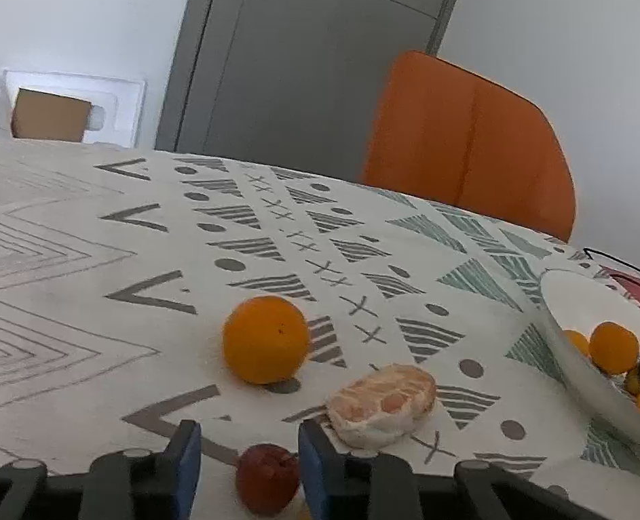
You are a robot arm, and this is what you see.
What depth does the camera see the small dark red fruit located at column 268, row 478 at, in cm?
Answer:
15.7 cm.
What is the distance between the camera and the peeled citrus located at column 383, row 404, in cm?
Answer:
20.8 cm.
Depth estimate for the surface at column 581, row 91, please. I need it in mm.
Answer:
1149 mm.
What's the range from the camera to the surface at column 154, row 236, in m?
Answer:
0.295 m.
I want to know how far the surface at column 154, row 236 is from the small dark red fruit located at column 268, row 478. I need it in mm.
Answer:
184 mm.
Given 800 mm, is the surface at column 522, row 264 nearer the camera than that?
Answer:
Yes.
